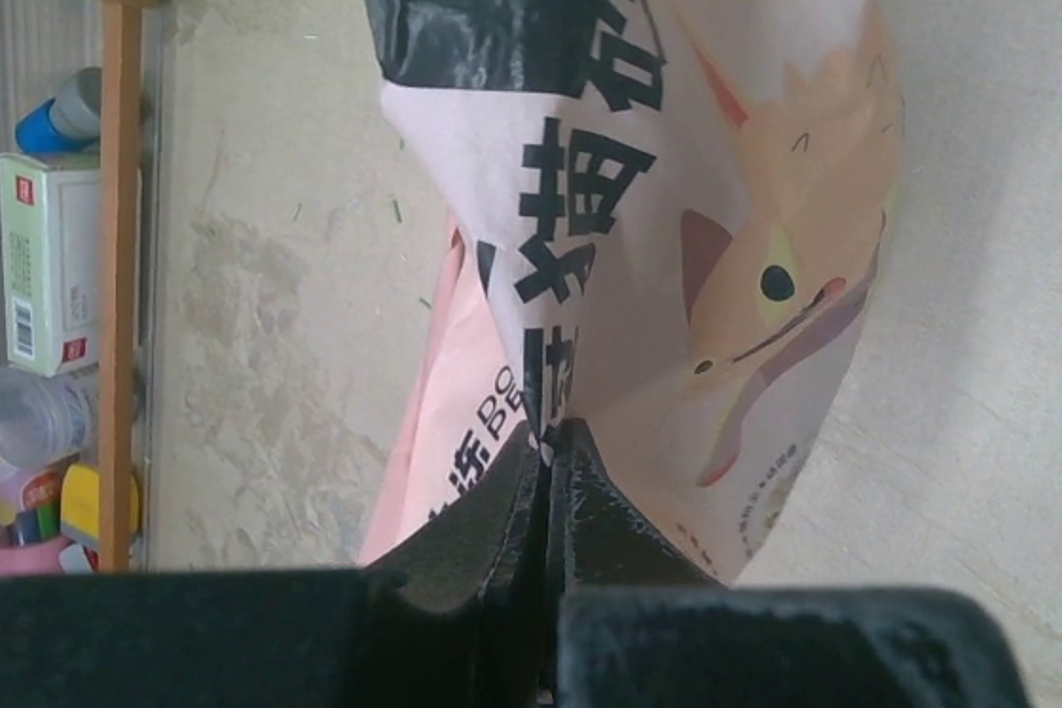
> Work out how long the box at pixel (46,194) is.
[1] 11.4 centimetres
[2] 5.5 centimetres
1
